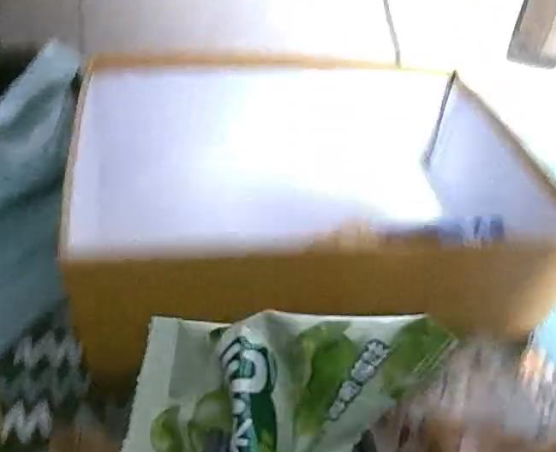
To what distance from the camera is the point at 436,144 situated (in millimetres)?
507

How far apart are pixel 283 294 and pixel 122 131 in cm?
24.4

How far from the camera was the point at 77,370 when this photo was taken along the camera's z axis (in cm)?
31.7

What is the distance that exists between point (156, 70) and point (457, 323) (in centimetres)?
29.7

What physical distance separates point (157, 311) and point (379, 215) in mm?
259

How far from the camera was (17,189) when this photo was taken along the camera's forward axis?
1.342ft

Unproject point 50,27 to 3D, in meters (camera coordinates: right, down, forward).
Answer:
(-0.221, -0.203, 0.463)

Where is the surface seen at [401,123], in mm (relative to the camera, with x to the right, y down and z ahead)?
(116, -100, 491)

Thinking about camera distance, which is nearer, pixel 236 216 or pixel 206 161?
pixel 236 216

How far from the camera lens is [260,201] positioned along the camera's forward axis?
0.46 metres

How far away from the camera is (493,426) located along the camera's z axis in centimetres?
28.2

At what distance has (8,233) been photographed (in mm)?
395

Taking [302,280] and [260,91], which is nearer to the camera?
[302,280]

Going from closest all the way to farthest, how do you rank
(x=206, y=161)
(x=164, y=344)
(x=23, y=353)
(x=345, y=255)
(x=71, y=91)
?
(x=164, y=344) < (x=345, y=255) < (x=23, y=353) < (x=71, y=91) < (x=206, y=161)

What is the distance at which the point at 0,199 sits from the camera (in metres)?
0.40

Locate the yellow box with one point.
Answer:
[322,296]

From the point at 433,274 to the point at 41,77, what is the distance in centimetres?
33.5

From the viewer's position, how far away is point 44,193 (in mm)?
435
